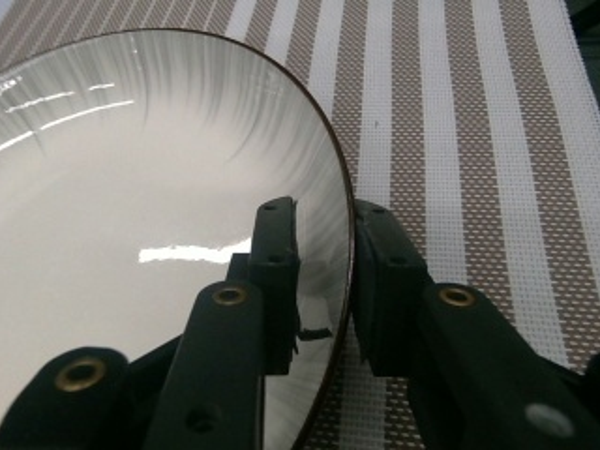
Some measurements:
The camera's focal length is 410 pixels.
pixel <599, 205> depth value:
12.8 cm.
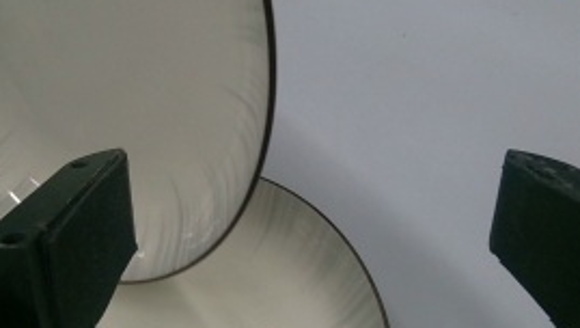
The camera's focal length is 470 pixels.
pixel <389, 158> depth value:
25.8 cm.
